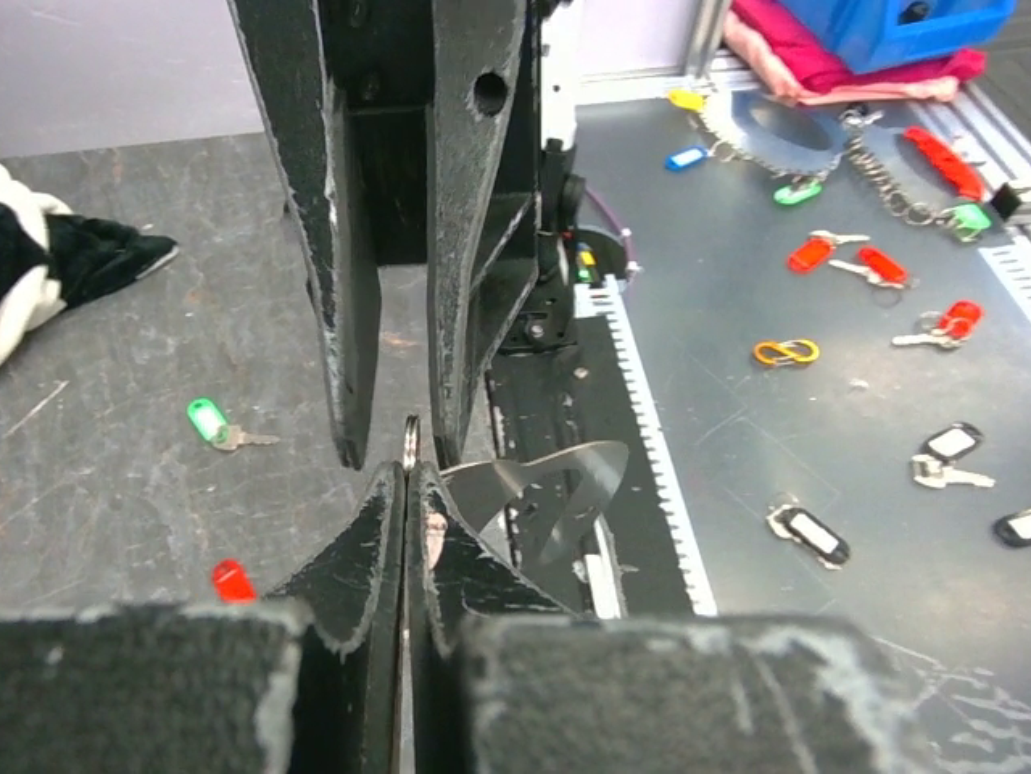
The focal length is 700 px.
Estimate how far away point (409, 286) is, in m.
0.658
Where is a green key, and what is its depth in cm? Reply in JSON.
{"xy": [794, 192], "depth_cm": 68.2}
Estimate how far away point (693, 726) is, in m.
0.030
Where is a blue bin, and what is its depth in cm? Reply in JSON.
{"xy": [875, 33], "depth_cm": 71.0}
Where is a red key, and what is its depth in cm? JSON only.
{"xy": [885, 266], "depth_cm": 62.1}
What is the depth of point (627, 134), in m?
0.763
